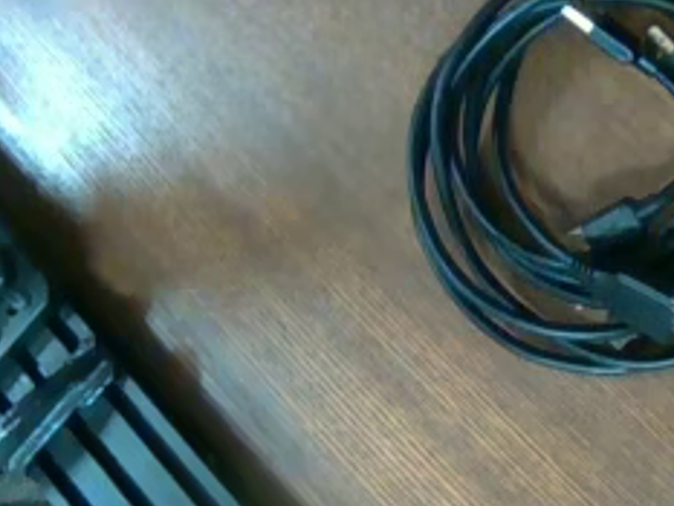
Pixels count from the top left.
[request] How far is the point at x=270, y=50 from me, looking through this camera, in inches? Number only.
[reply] 16.5
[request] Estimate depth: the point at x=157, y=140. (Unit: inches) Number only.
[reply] 17.1
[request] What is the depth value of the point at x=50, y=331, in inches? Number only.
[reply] 16.4
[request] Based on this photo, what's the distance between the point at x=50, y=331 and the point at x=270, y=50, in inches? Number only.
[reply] 5.9
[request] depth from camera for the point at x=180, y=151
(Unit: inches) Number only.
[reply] 16.8
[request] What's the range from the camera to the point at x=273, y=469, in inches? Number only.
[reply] 15.0
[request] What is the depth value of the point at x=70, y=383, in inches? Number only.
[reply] 15.7
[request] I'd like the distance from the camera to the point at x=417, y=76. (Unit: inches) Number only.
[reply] 15.2
